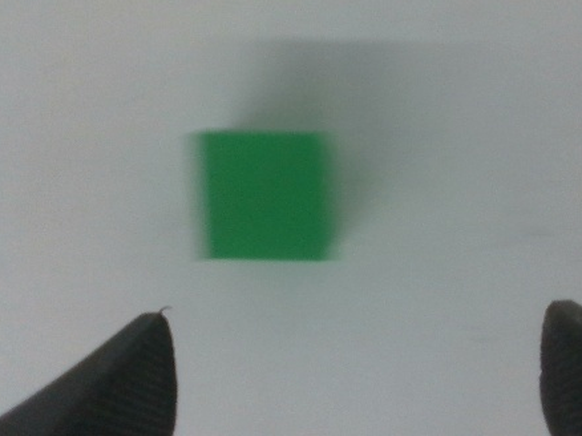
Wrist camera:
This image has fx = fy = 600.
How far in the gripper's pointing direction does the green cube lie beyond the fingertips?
Approx. 11.1 cm.
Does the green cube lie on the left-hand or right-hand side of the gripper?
Left.
